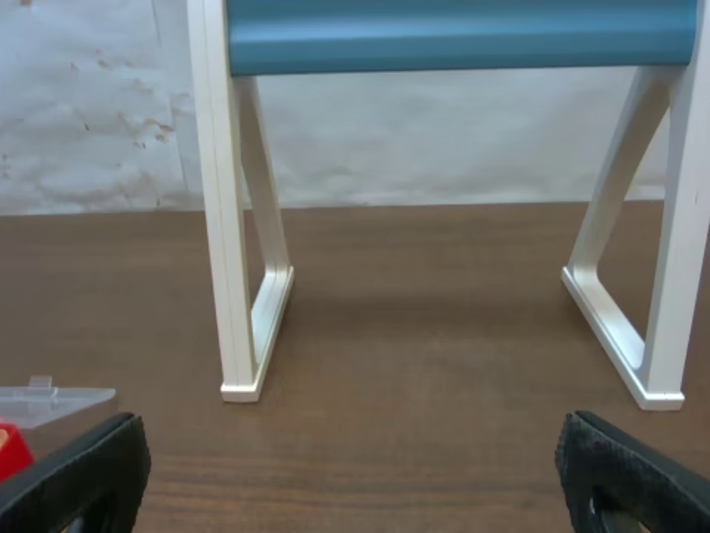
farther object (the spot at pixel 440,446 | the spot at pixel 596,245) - the spot at pixel 596,245
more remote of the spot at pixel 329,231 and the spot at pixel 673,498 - the spot at pixel 329,231
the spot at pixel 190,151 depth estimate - 58.9 cm
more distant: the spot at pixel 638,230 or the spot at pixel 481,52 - the spot at pixel 638,230
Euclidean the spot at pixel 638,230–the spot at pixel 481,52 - 37.4 cm
